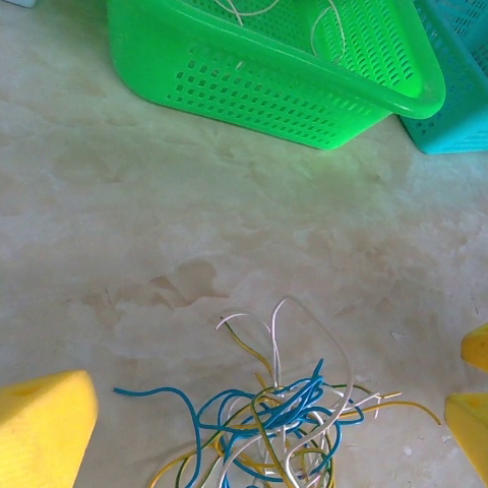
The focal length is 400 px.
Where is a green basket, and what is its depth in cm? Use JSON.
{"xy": [278, 81], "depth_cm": 25.1}
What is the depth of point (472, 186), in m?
0.474
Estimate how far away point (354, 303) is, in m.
0.293
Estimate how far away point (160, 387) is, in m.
0.200
